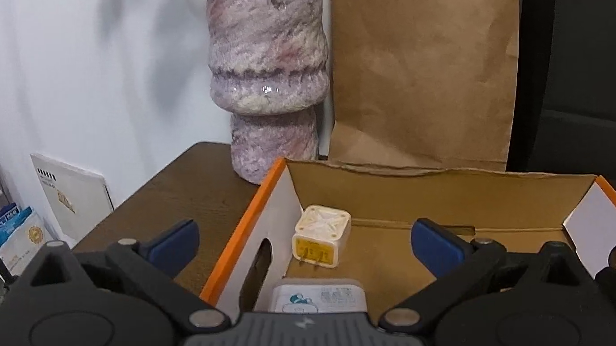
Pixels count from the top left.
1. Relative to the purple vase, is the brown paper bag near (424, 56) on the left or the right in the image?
right
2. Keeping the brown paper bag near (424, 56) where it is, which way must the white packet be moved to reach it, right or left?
right
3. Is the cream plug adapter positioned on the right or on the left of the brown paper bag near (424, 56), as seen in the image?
left
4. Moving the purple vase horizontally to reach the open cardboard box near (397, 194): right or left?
right
